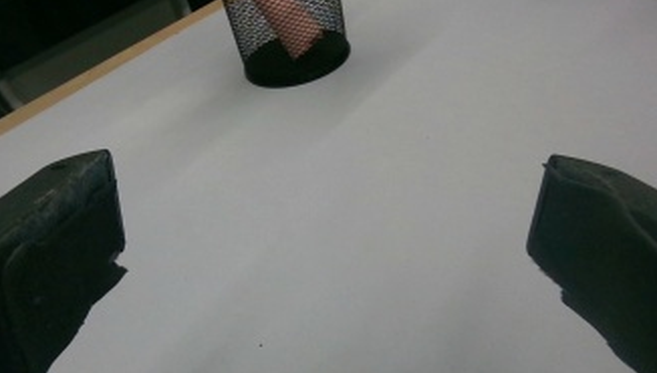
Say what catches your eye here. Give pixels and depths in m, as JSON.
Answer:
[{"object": "cup", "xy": [287, 13], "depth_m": 0.281}]

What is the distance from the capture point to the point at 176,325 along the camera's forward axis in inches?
6.92

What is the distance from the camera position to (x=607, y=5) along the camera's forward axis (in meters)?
0.316

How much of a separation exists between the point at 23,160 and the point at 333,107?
0.238 meters

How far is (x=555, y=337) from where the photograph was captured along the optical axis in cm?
14.8

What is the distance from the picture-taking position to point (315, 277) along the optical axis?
18.3 centimetres

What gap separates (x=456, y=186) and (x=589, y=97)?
9.7 cm

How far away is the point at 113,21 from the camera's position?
1.620 metres

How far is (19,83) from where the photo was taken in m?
1.413

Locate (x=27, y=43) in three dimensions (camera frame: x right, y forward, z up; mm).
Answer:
(-1033, 1414, 492)

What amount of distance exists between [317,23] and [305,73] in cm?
3.5

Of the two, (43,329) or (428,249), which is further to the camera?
(428,249)

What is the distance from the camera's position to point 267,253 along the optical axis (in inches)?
7.78

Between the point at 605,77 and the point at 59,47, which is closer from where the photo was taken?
the point at 605,77

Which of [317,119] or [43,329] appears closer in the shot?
[43,329]

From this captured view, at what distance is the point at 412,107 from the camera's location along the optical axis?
0.265 meters

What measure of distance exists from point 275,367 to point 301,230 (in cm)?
6.7

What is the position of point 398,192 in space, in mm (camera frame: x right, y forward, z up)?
(33, 212, -3)
